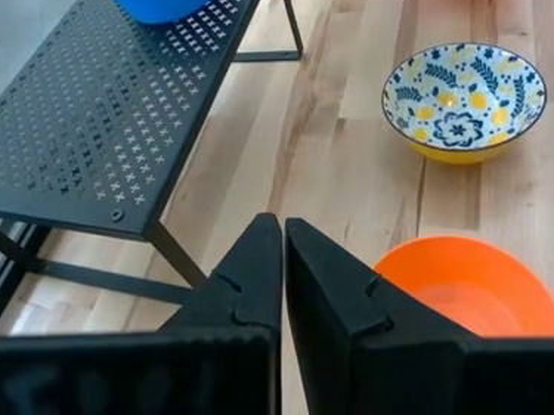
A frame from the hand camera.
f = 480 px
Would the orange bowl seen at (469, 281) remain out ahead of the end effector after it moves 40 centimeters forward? Nope.
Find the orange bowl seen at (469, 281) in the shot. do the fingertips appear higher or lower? Higher.
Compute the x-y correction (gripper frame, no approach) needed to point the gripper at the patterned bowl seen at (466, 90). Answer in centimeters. 18.8 centimeters right; 3.8 centimeters down.
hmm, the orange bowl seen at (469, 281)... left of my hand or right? Right.
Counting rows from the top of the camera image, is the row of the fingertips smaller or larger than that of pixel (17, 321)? Smaller.
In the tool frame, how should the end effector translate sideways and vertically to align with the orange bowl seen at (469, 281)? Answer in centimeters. 14.5 centimeters right; 13.9 centimeters down.
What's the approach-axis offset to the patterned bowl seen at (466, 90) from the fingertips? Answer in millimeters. About 322 millimeters.
